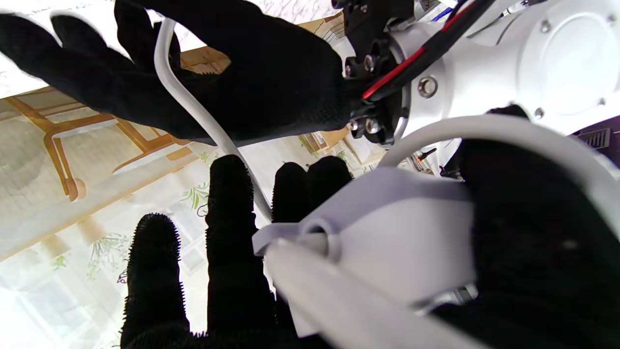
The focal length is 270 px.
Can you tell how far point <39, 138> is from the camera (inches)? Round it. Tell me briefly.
Seen from the camera, point <39, 138> lies at a depth of 21 inches.
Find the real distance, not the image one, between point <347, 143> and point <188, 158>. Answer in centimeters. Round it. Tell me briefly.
As the crow flies, point <347, 143> to point <188, 158> is 64 centimeters.
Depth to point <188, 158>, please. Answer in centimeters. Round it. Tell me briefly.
The distance from the camera to point <188, 158> is 68 centimeters.
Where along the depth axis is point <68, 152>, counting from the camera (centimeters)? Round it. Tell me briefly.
From the viewpoint of this photo, point <68, 152> is 54 centimeters away.
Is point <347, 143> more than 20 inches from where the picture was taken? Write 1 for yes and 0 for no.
1
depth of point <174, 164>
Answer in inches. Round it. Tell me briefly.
Relative to the camera, point <174, 164> sits at a depth of 26 inches.
